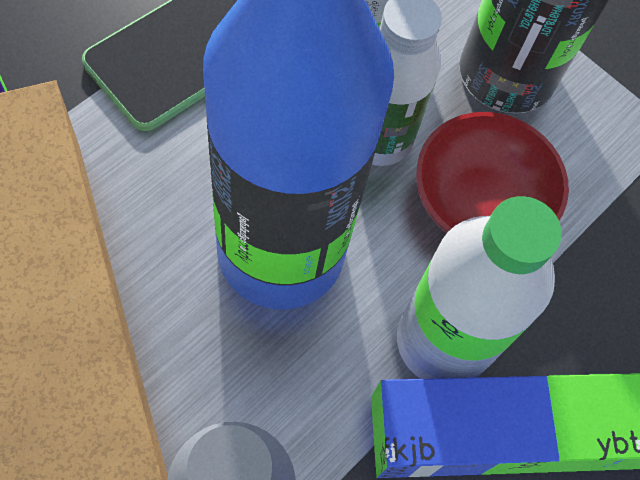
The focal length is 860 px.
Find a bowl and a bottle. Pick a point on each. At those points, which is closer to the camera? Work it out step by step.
Bowl: pixel (487, 168), depth ~ 54.1 cm
Bottle: pixel (480, 290), depth ~ 37.6 cm
Comparison: 37.6 < 54.1
Closer to the camera: bottle
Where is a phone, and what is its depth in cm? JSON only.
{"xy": [157, 60], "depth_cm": 54.8}
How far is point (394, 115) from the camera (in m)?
0.486
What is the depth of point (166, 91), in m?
0.540
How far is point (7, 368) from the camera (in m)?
0.399
